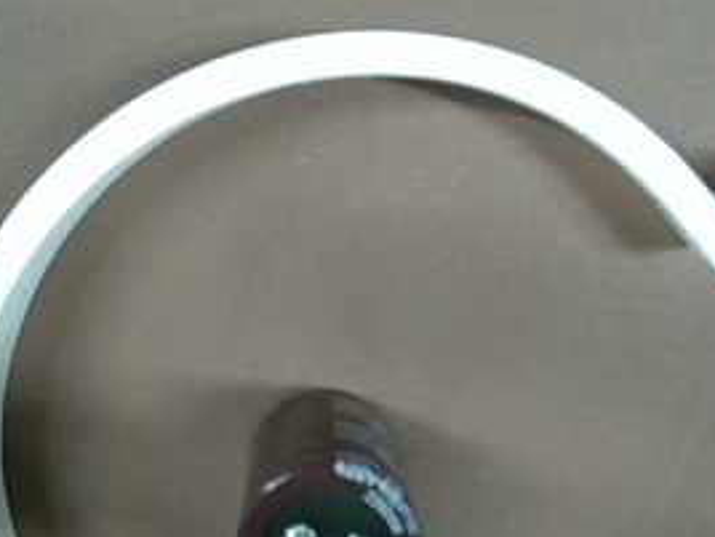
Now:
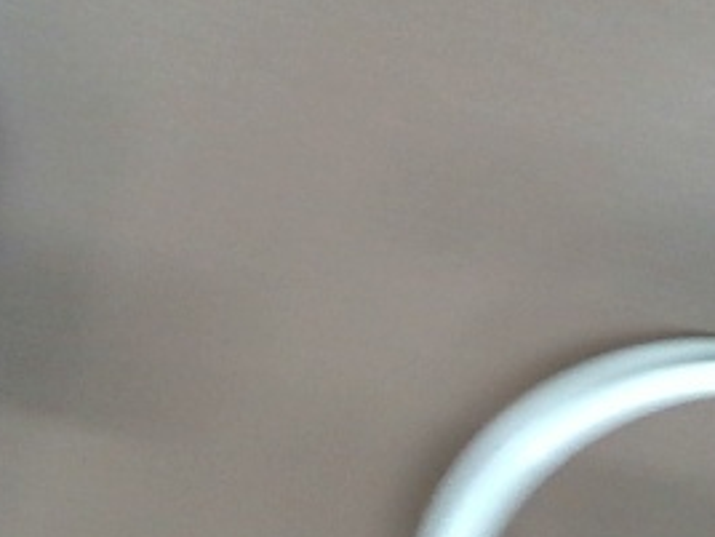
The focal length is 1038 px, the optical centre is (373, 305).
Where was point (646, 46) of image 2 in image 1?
out of view
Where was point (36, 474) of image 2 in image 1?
out of view
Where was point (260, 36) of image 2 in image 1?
out of view
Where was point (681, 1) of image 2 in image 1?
out of view
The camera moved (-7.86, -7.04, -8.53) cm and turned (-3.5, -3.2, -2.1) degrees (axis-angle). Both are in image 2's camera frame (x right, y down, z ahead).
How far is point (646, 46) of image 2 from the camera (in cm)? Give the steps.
Same point in image 1: out of view, so can't triangulate
Depth: about 26.2 cm
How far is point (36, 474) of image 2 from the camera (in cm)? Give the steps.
Same point in image 1: out of view, so can't triangulate
Depth: about 28.6 cm
